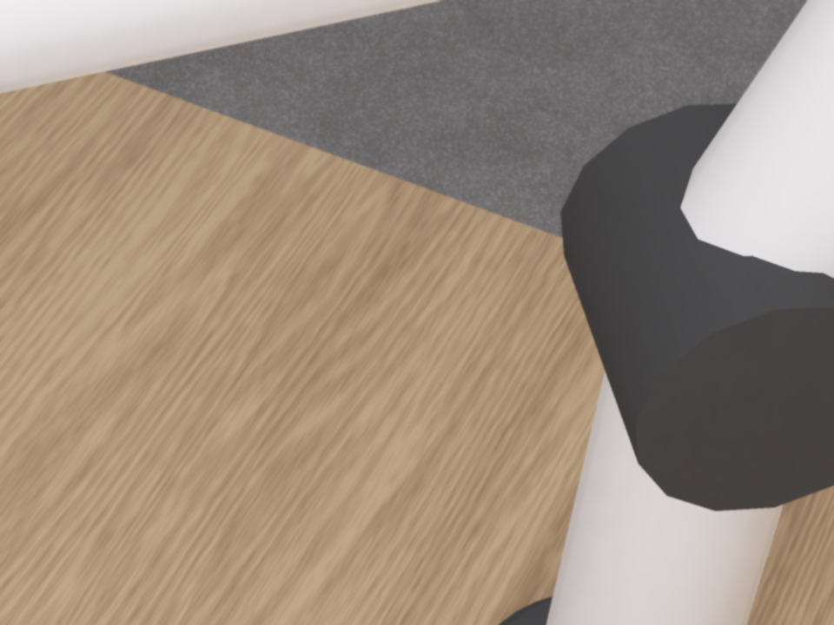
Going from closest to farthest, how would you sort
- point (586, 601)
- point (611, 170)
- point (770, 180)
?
point (770, 180) < point (611, 170) < point (586, 601)

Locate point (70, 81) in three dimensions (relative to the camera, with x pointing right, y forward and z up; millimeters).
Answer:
(-133, 1015, 89)

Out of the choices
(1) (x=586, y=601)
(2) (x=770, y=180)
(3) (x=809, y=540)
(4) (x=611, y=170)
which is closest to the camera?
(2) (x=770, y=180)

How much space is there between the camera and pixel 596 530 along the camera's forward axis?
2.318 feet

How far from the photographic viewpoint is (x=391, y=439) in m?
0.89

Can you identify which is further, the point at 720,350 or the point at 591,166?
the point at 591,166

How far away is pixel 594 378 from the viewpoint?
92.7cm

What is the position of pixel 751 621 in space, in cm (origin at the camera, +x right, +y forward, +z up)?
(10.8, 85.2, -10.0)

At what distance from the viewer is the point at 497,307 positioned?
0.95 m

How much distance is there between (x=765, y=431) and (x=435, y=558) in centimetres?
22.9

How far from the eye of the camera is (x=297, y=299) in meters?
0.94

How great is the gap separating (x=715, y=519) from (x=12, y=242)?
0.35 metres

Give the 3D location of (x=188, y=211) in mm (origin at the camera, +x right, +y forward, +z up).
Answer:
(-84, 967, 37)

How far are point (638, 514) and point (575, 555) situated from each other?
1.49 inches

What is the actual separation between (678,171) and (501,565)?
235mm

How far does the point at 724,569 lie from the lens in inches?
27.55

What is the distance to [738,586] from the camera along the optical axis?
71.1 centimetres

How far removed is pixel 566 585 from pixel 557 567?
0.421 feet

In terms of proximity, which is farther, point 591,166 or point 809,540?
point 809,540

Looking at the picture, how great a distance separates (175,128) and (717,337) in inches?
16.59

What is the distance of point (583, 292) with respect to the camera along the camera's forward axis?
2.222 ft

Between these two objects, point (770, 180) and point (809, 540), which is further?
point (809, 540)

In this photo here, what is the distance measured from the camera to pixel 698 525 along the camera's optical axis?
685 mm
